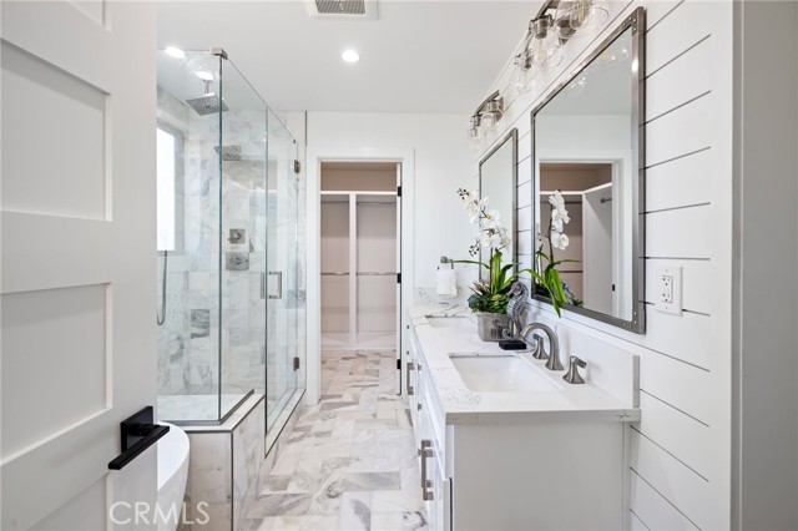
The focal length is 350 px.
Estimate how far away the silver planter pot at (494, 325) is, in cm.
178.0
